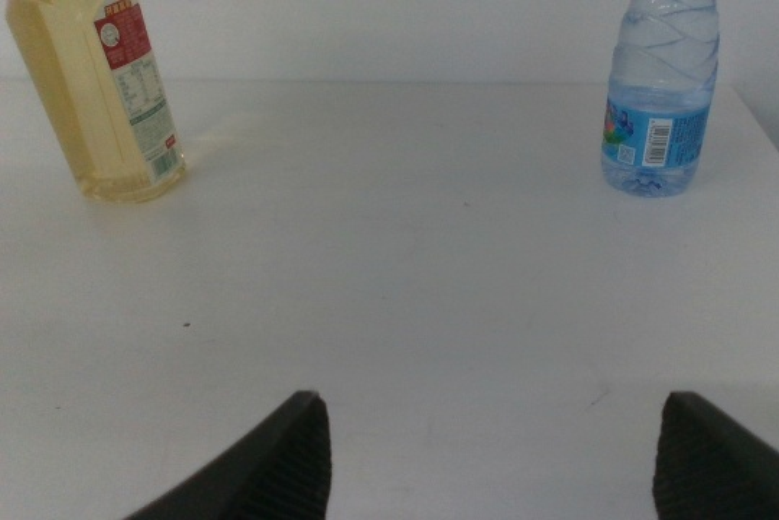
What move do the gripper fingers need, in their own frame, to reach the bottle near column 81, row 36 (m)? Just the number. Use signs: + is right and up and forward. [-0.226, 0.060, 0.297]
